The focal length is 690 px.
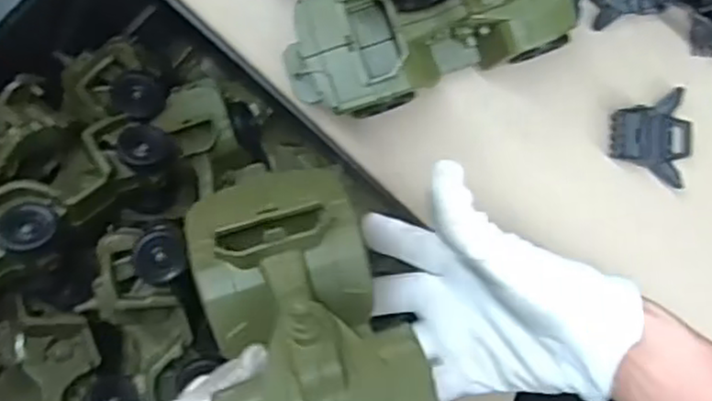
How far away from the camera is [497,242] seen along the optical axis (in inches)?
12.78

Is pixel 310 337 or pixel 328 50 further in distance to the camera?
pixel 328 50

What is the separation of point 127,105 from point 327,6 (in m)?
0.29

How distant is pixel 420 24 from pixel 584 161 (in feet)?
0.53

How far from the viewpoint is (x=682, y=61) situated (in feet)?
1.55

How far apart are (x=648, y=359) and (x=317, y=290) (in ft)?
0.52

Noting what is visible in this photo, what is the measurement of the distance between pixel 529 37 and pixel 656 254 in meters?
0.19

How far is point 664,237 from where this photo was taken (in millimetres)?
482

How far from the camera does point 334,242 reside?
1.096ft

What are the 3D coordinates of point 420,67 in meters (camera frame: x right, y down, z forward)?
(0.043, -0.086, 0.441)

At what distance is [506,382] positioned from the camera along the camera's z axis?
36.1cm

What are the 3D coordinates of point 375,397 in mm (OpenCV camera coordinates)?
(8, 70, 256)

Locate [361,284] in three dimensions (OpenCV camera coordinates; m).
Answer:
(0.004, 0.039, 0.332)

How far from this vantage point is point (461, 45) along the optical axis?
0.46 metres

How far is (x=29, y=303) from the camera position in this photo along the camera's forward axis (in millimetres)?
634

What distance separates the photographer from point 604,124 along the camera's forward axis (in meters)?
0.48

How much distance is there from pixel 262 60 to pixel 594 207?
10.28 inches

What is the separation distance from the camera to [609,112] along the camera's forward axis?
1.572 ft

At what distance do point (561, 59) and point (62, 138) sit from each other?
0.45 m
